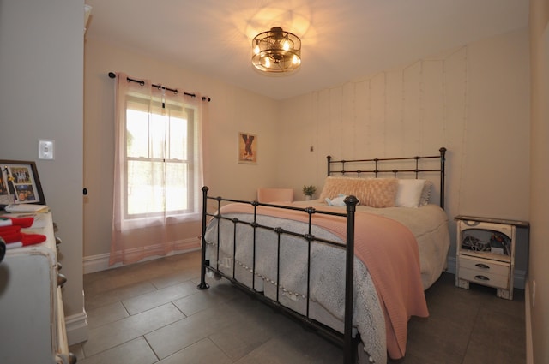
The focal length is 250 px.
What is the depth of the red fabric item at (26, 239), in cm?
52.8
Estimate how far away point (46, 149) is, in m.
1.442
